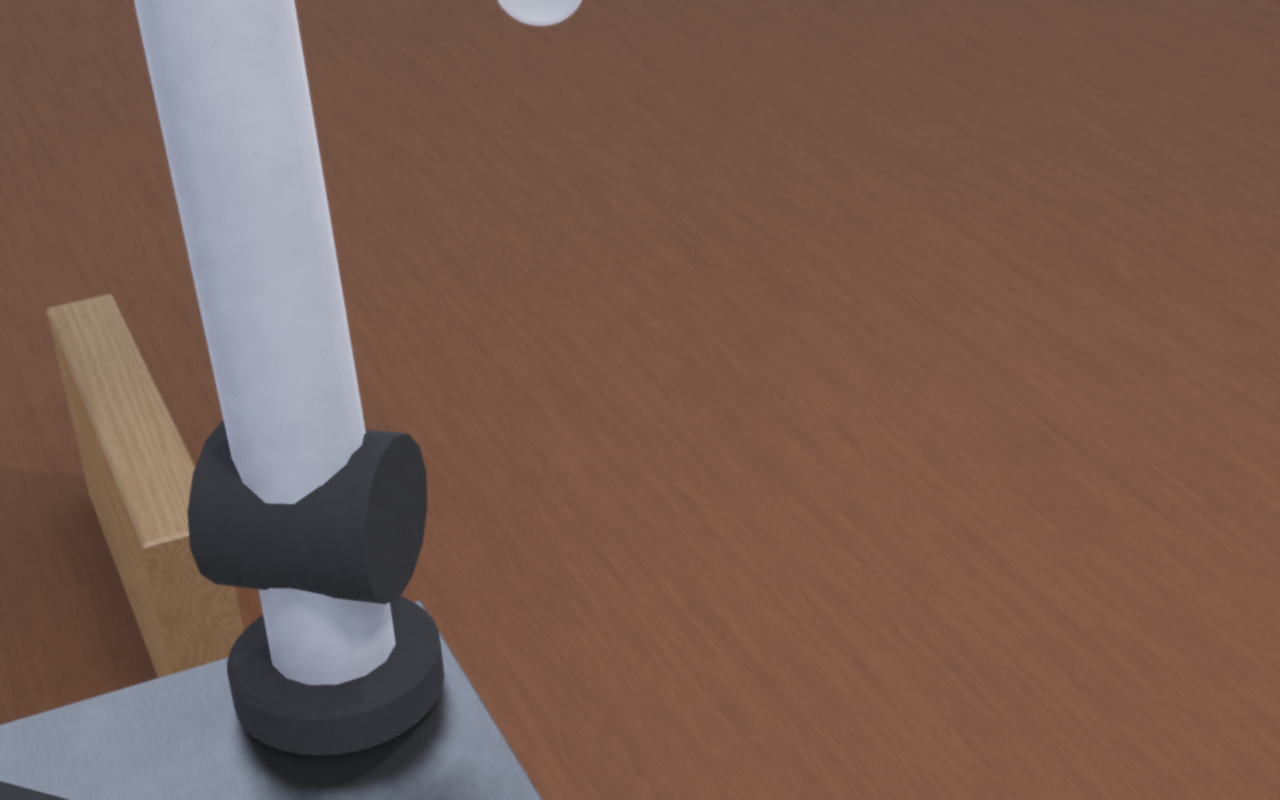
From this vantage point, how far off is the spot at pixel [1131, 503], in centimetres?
241

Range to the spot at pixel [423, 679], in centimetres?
114

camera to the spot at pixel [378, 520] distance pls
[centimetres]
107

